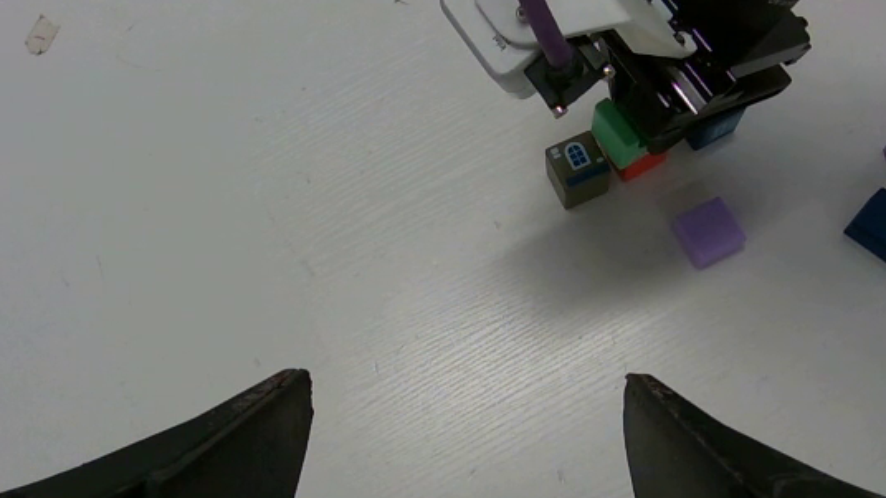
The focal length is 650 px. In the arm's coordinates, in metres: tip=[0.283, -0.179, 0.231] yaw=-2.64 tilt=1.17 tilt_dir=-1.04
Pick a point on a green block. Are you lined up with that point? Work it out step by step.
Green block: at (615, 133)
Spot straight below the gripper: (508, 454)
Offset right in the image ≈ 0.061 m
Offset up in the image ≈ 0.158 m
Image right, in the arm's axes = (cos(yaw), sin(yaw)) = (cos(-2.64), sin(-2.64)) = (-0.877, -0.481)
Image up, in the arm's axes = (-sin(yaw), cos(yaw)) = (0.481, -0.877)
Move = offset right × image right + offset up × image up = 0.061 × (-0.877, -0.481) + 0.158 × (0.481, -0.877) = (0.023, -0.168) m
New position = tip + move = (0.283, -0.179) + (0.023, -0.168) = (0.306, -0.347) m
Distance to move = √(0.023² + (-0.168)²) = 0.170 m
Lined up (within 0.02 m)? 0.170 ≥ 0.02, so no
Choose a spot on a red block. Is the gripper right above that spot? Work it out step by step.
Red block: at (640, 167)
Spot straight below the gripper: (508, 454)
Offset right in the image ≈ 0.081 m
Offset up in the image ≈ 0.164 m
Image right, in the arm's axes = (cos(yaw), sin(yaw)) = (cos(-2.64), sin(-2.64)) = (-0.877, -0.481)
Image up, in the arm's axes = (-sin(yaw), cos(yaw)) = (0.481, -0.877)
Move = offset right × image right + offset up × image up = 0.081 × (-0.877, -0.481) + 0.164 × (0.481, -0.877) = (0.008, -0.183) m
New position = tip + move = (0.283, -0.179) + (0.008, -0.183) = (0.291, -0.362) m
Distance to move = √(0.008² + (-0.183)²) = 0.183 m
Lined up (within 0.02 m)? 0.183 ≥ 0.02, so no
